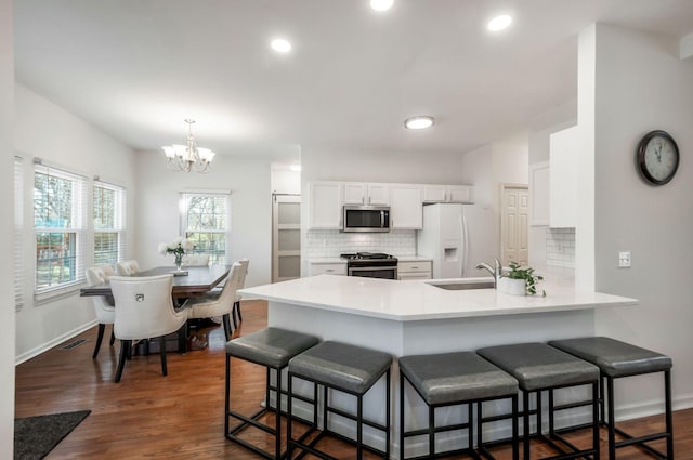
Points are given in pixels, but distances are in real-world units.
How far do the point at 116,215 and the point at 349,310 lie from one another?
4815 mm

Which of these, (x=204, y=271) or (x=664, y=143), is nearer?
(x=664, y=143)

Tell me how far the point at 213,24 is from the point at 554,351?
2.94 metres

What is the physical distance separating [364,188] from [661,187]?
3.30 meters

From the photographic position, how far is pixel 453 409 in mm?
1791

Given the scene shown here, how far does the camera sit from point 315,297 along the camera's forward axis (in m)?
1.88

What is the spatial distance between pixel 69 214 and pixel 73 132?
1.00 m

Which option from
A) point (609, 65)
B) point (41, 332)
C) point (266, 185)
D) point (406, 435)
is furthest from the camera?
point (266, 185)

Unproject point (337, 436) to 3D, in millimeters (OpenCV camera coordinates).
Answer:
(-58, 1311, 1877)

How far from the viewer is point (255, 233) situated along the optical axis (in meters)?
5.54

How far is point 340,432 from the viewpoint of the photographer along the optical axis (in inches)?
74.2

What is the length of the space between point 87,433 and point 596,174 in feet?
12.4

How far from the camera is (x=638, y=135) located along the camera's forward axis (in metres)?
2.08

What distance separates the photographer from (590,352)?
66.6 inches

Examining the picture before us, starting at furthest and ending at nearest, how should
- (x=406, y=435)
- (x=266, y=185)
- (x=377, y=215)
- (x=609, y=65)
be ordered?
(x=266, y=185), (x=377, y=215), (x=609, y=65), (x=406, y=435)

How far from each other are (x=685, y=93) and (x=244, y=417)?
3.86 meters

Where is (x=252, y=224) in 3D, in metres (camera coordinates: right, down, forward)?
(-1.75, -0.10, 5.54)

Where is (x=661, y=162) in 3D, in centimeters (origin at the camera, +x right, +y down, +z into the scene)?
(224, -48, 211)

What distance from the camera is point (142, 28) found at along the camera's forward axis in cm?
200

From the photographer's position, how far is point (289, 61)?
2.40 metres

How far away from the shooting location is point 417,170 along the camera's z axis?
5.28 m

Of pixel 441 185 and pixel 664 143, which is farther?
pixel 441 185

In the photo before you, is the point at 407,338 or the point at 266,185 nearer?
the point at 407,338
